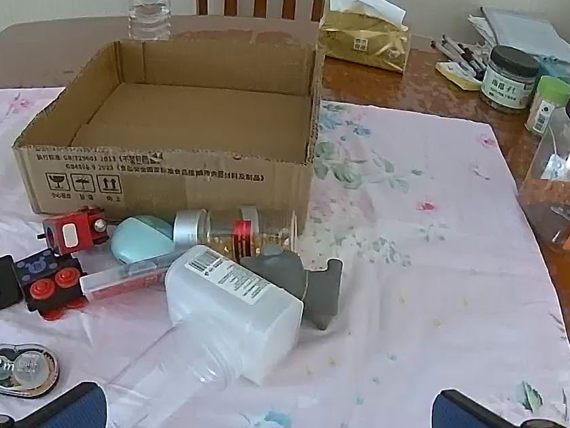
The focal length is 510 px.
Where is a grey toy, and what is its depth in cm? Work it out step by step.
Pixel: (315, 287)
Edge pixels: (272, 246), (338, 303)
Size in pixels = sqrt((338 - 272)**2 + (303 - 246)**2) = 87 px
True size ~ 6.0 cm
Distance = focal length * true size / size in pixels = 510 * 6.0 / 87 = 35.2 cm
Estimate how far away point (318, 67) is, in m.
0.51
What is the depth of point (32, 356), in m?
0.33
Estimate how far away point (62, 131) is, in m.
0.46
